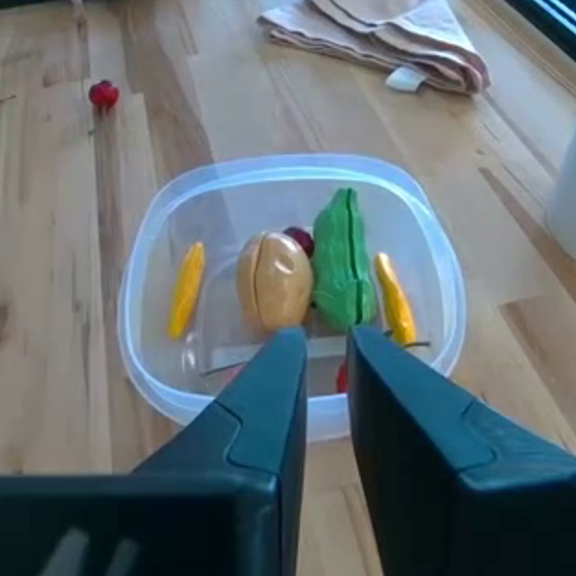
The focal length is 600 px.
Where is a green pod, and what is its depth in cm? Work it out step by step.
Position in the image: (339, 256)
Opposite edges: (312, 265), (368, 256)
Size in the image = √((368 − 312)² + (265 − 256)²) = 57 px
Physical size ≈ 3.4 cm
Depth = focal length × physical size / size in the image = 600 × 3.4 / 57 = 35.8 cm
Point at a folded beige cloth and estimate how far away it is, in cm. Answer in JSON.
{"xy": [385, 11], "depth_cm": 60.0}
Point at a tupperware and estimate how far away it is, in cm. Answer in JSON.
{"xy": [243, 205], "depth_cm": 40.9}
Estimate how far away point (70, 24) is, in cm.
64.6
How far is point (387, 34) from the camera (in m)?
0.56
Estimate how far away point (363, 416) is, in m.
0.09
